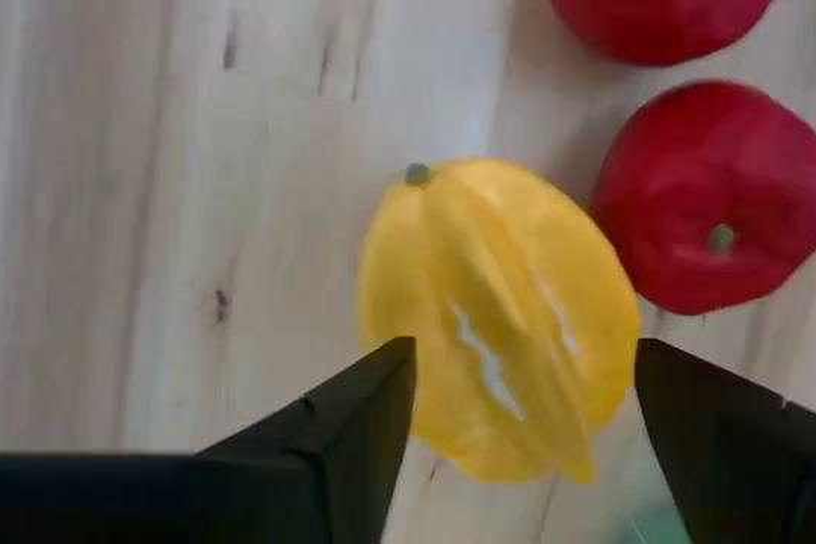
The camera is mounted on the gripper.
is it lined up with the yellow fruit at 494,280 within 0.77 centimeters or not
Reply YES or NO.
NO
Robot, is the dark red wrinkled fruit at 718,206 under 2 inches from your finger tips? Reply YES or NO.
NO
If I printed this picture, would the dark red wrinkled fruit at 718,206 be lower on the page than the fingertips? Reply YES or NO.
NO
